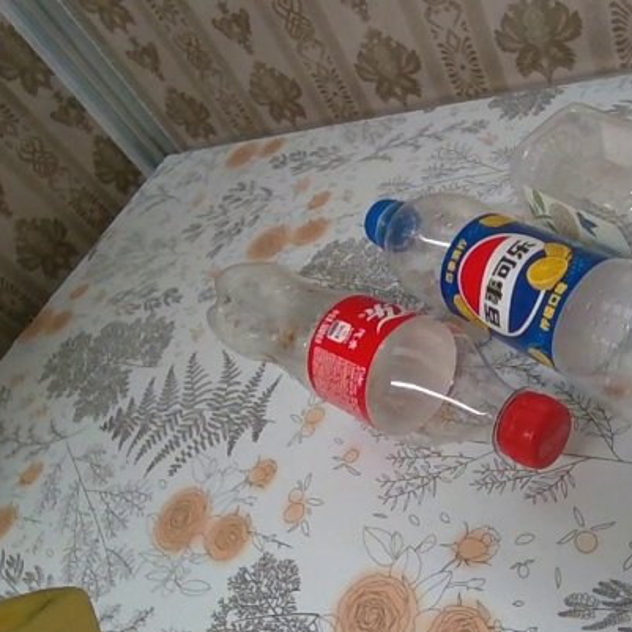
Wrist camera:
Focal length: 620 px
Operator: To crop the red-label bottle at pixel 375,366 out of this picture while leaving the blue-label bottle at pixel 565,308 in, which edge, right or left, should the crop come from?
Robot: Left.
Operator: If the aim is to nudge the red-label bottle at pixel 375,366 so it ends up further from the blue-label bottle at pixel 565,308, should the gripper contact the red-label bottle at pixel 375,366 on its left or right side from the camera's perspective?
Robot: Right.
